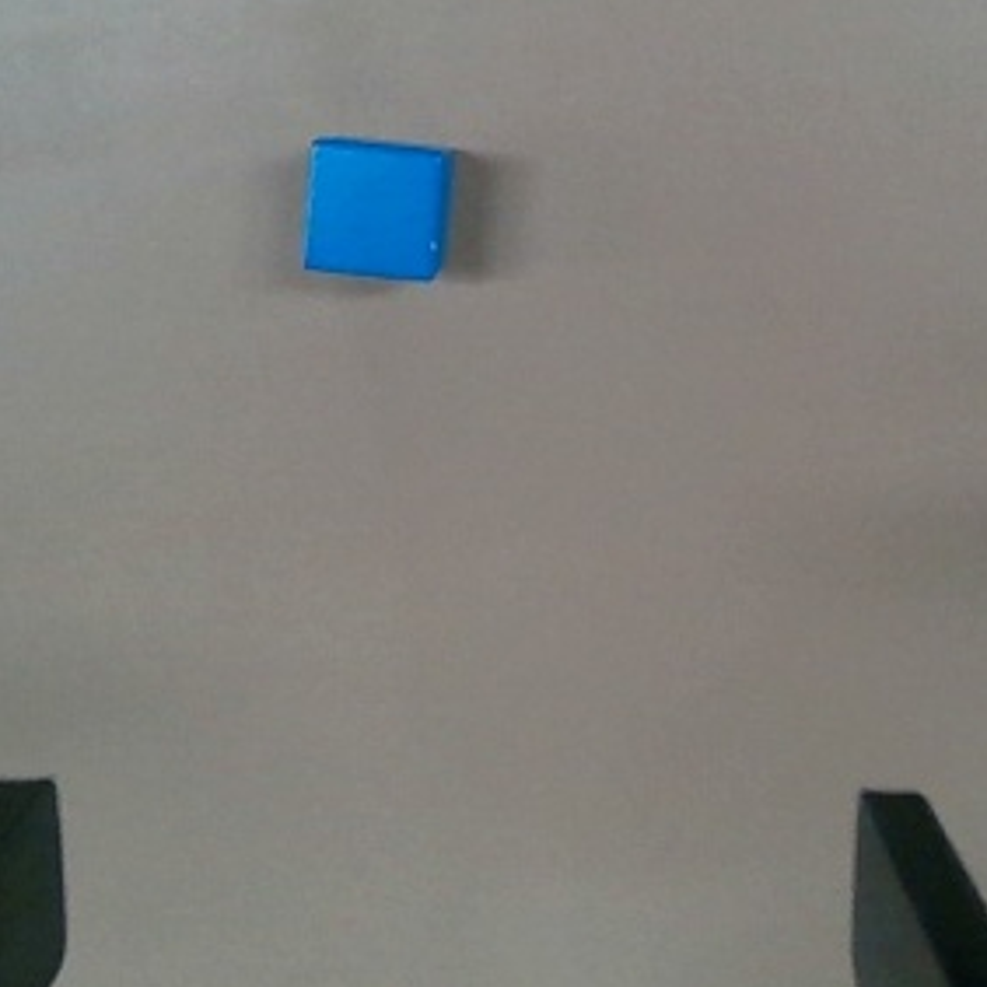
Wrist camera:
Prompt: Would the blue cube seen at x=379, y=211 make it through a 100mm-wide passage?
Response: Yes.

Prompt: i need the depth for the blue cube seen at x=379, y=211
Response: ~511mm.

